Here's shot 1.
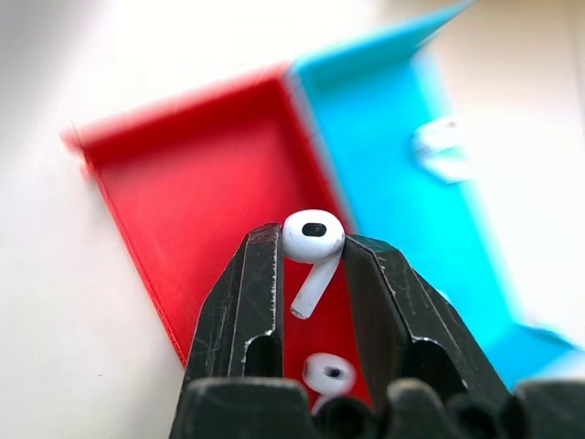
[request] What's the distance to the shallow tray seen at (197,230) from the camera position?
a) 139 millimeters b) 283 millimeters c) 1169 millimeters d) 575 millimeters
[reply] a
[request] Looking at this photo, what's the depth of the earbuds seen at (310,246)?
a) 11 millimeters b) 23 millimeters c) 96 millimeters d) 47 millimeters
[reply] c
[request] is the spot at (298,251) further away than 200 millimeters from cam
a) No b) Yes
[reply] a
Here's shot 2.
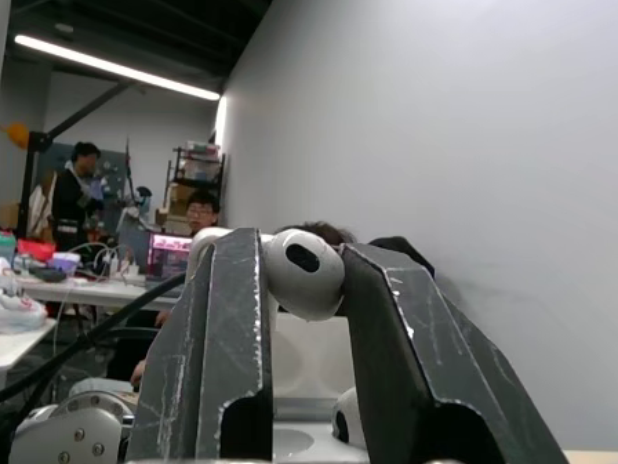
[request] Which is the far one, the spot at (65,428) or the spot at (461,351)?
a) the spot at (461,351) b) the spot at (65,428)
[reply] b
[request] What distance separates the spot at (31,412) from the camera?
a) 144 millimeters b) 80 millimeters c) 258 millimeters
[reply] c
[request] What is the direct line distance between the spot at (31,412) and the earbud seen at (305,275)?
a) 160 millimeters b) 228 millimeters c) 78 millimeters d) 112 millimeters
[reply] b
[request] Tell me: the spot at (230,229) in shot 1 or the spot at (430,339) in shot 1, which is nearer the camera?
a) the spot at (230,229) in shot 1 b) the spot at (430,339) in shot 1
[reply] b
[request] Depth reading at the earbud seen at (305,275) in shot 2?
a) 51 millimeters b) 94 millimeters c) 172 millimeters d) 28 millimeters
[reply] b
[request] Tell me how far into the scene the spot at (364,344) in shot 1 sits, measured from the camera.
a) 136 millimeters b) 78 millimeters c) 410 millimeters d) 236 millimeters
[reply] b
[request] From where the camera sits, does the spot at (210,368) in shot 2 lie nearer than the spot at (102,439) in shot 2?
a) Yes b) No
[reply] a
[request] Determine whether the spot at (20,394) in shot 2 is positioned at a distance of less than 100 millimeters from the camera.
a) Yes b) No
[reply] b
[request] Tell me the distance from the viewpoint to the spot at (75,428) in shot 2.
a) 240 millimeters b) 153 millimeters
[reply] a
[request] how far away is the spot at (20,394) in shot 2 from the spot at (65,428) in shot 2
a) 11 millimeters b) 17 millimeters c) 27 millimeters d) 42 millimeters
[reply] d
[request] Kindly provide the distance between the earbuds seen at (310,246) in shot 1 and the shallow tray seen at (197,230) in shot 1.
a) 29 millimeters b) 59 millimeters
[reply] b
